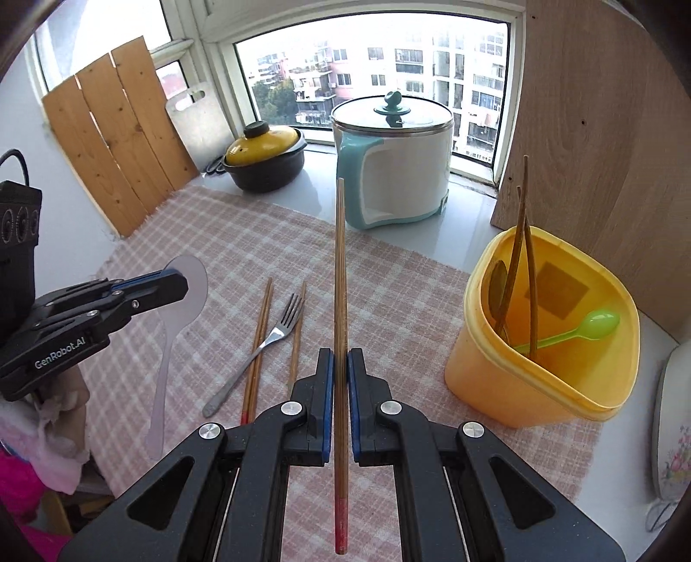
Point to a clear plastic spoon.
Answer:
(190,285)

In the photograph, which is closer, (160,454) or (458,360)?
(458,360)

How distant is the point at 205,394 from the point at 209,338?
0.245 feet

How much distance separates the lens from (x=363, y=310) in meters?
0.300

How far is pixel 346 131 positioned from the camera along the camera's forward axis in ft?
0.919

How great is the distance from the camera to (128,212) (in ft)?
1.535

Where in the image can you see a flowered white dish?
[674, 432]

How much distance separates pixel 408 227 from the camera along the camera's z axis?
368mm

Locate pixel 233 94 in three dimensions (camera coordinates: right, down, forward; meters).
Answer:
(-0.289, -0.519, 0.536)

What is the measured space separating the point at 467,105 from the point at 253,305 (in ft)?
1.569

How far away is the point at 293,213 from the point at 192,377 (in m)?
0.289

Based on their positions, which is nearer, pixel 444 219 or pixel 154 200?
pixel 444 219

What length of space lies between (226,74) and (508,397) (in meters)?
0.829

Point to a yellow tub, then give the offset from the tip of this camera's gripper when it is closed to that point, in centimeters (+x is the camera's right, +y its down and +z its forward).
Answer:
[540, 389], offset (10.6, 1.8, -2.4)

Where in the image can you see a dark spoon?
[497, 285]

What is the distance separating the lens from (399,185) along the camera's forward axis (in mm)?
310

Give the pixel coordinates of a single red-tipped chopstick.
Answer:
(340, 268)

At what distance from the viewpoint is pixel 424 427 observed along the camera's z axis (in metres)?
0.069

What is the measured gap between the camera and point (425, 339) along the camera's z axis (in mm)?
271

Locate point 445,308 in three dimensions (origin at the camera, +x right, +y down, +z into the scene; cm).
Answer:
(12.0, 2.4, 28.6)

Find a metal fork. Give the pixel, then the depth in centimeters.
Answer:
[277,333], 29.5 centimeters

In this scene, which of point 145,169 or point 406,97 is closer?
point 406,97

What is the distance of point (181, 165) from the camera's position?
539 millimetres
